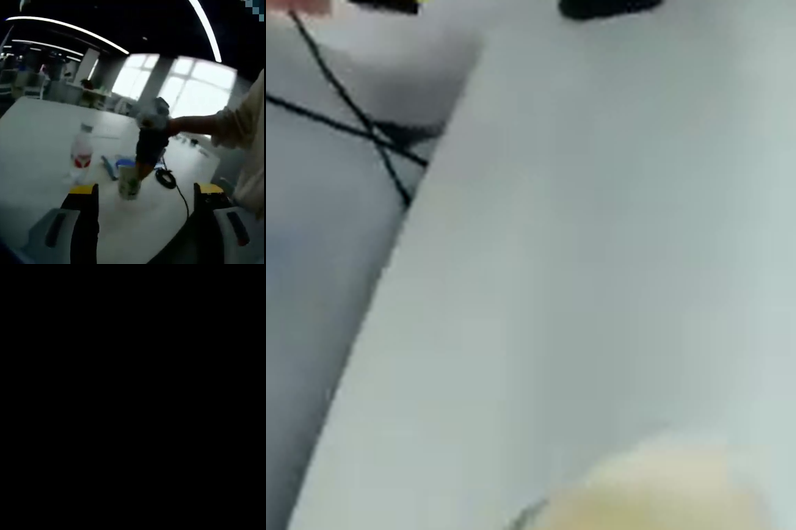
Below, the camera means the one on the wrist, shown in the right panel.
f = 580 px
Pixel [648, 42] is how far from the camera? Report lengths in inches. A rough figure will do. It's 16 in away.
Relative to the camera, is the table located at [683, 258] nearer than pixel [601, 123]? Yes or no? Yes
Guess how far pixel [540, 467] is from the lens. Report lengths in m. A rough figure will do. About 0.24 m.
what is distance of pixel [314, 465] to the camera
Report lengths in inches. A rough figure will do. Roughly 11 in.
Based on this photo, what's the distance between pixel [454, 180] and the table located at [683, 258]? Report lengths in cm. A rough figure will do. It comes to 17 cm.
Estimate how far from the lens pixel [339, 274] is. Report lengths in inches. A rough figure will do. 14 in.
